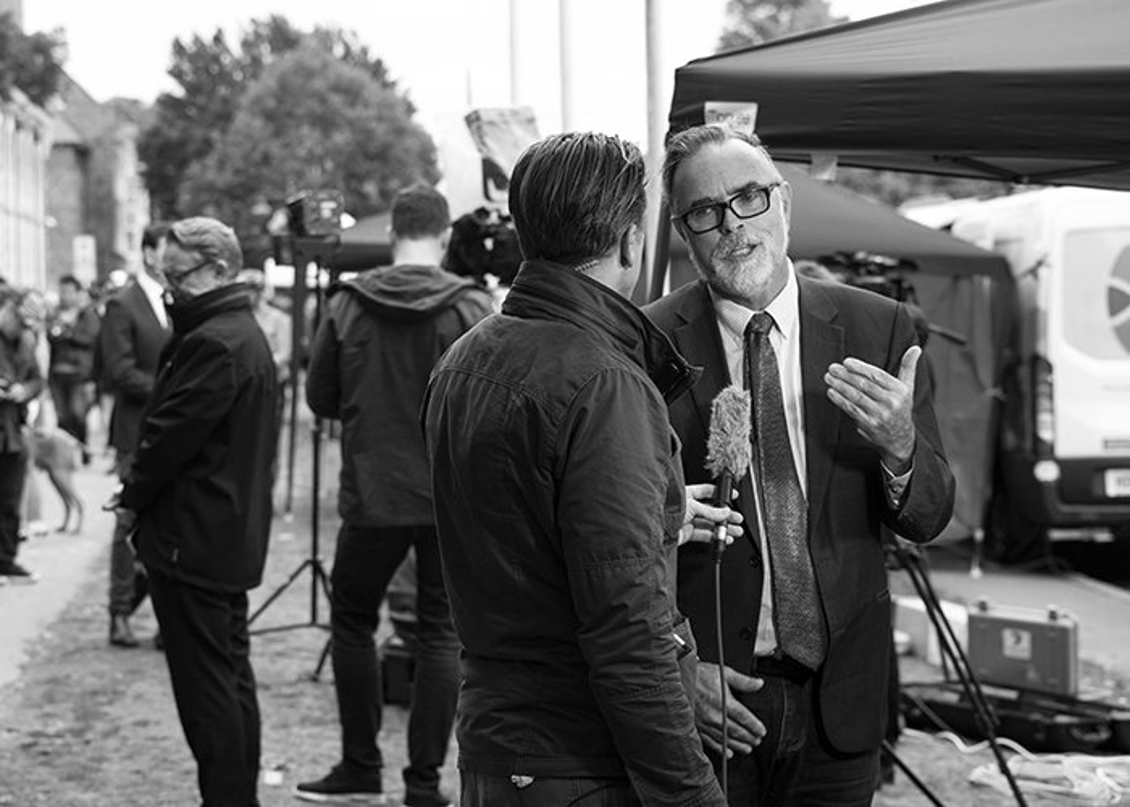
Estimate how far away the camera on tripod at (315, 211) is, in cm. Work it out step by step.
Edge pixels: (287, 213), (344, 213)
Actual size ≈ 29.8 cm
Apparent size = 344 − 287 = 57 px
Focal length ≈ 1680 px
Depth = focal length × actual size ÷ apparent size = 1680 × 29.8 ÷ 57 = 878.3 cm
